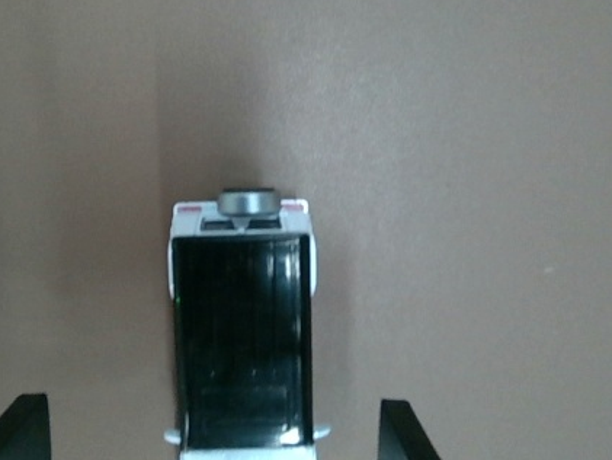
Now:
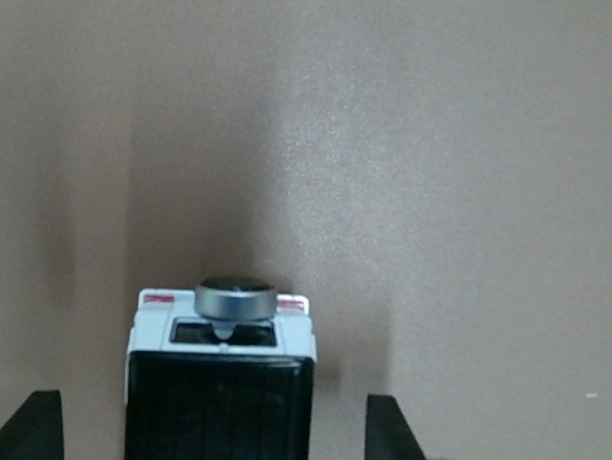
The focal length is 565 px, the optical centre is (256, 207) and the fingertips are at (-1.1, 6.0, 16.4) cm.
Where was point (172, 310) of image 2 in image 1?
[200, 213]
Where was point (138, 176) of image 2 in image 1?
[164, 118]
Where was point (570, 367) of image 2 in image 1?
[529, 247]
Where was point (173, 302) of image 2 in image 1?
[201, 209]
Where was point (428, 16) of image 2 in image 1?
out of view
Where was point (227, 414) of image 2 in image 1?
[248, 279]
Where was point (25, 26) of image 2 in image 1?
[62, 3]
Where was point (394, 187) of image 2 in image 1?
[373, 109]
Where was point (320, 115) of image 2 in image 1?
[307, 55]
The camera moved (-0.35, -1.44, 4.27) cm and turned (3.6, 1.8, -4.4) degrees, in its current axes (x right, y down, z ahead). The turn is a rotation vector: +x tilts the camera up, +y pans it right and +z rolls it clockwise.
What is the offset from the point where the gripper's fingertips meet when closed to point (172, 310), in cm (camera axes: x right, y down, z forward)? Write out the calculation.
Match in image 1: (200, 213)
Lens distortion: small
With the camera's turn undone = (200, 213) rotated by (-3.6, -1.8, 4.4) degrees = (180, 244)
Shift in y = 244 - 310 = -66 px
Pixels from centre = 244 - 207 = 37 px
Depth = (focal length * move down - pixels from centre * move ahead) / shift = (565 * (-1.44) - 37 * 4.27) / (-66) = (-813.6 - 157.99) / (-66) = -971.59 / (-66) = 14.7 cm
Right of the camera = (x - centre x) * depth / focal length = (172 - 256) * 14.7 / 565 = -2.2 cm
Down from the camera = (y - centre y) * depth / focal length = (310 - 207) * 14.7 / 565 = 2.7 cm
Offset = (right, down, depth) - fingertips = (-2.2, 2.7, 14.7) - (-1.1, 6.0, 16.4) = (-1.1, -3.3, -1.7) cm
Between the fingers? no
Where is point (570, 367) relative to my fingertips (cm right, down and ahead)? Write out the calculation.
Match in image 1: (529, 247)
Lens distortion: small
With the camera's turn undone = (529, 247) rotated by (-3.6, -1.8, 4.4) degrees = (504, 302)
Shift in x = 504 - 570 = -66 px
Pixels from centre = 504 - 256 = 248 px
Depth = (focal length * move right - pixels from centre * move ahead) / shift = (565 * (-0.35) - 248 * 4.27) / (-66) = (-197.75 - 1058.96) / (-66) = -1256.71 / (-66) = 19.0 cm
Right of the camera = (x - centre x) * depth / focal length = (570 - 256) * 19.0 / 565 = 10.6 cm
Down from the camera = (y - centre y) * depth / focal length = (367 - 207) * 19.0 / 565 = 5.4 cm
Offset = (right, down, depth) - fingertips = (10.6, 5.4, 19.0) - (-1.1, 6.0, 16.4) = (11.7, -0.6, 2.6) cm
Between the fingers? no
